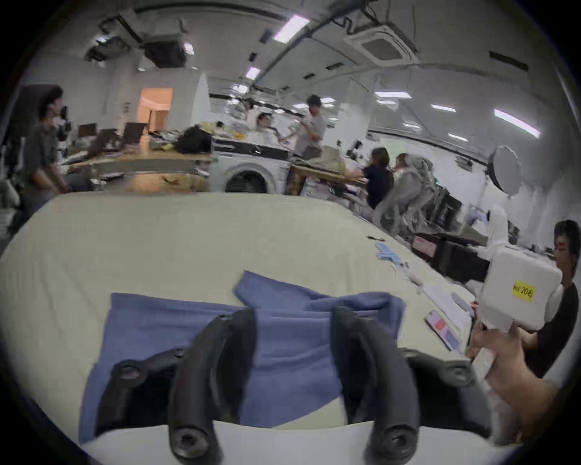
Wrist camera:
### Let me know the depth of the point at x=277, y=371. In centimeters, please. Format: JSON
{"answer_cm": 20.8}

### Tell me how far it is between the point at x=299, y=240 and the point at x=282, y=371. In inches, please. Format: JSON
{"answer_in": 17.9}

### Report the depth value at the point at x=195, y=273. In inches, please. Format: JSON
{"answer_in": 13.7}

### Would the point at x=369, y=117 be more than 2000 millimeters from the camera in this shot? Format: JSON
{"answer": true}

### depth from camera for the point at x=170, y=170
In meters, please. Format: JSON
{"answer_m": 0.845}

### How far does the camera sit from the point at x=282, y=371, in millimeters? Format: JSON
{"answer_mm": 210}

